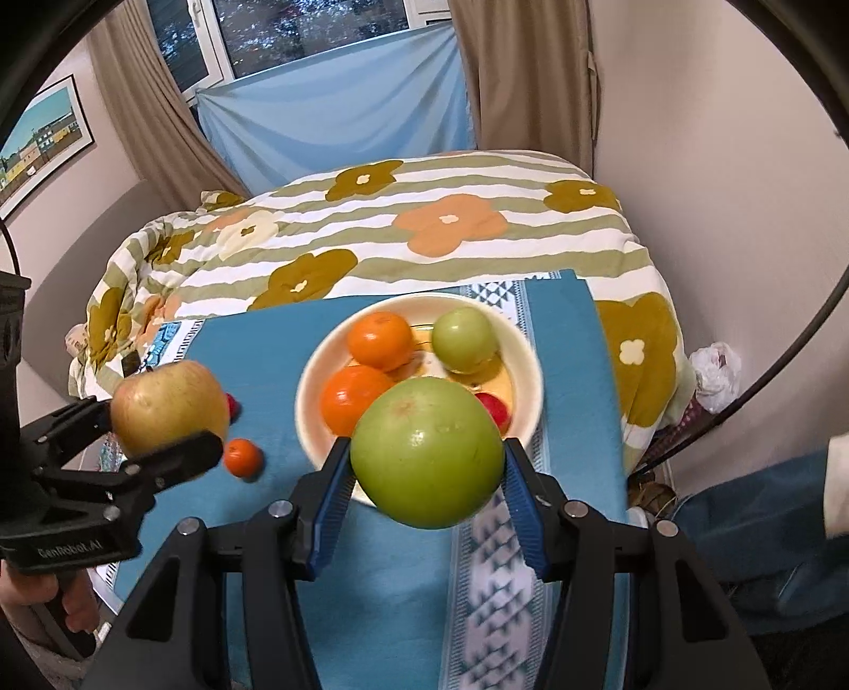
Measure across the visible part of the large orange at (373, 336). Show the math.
Actual span ≈ 5.7 cm
Opposite edges: (350, 329), (413, 350)
Span in pixels = sqrt((413 - 350)^2 + (350 - 329)^2) = 66 px
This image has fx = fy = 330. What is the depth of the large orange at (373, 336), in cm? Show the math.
Distance = focal length * actual span / span in pixels = 330 * 5.7 / 66 = 28.5 cm
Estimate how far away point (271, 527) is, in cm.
6.6
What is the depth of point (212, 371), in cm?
33.6
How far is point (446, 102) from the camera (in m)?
1.050
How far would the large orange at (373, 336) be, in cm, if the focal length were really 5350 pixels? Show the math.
Distance = focal length * actual span / span in pixels = 5350 * 5.7 / 66 = 462.0 cm
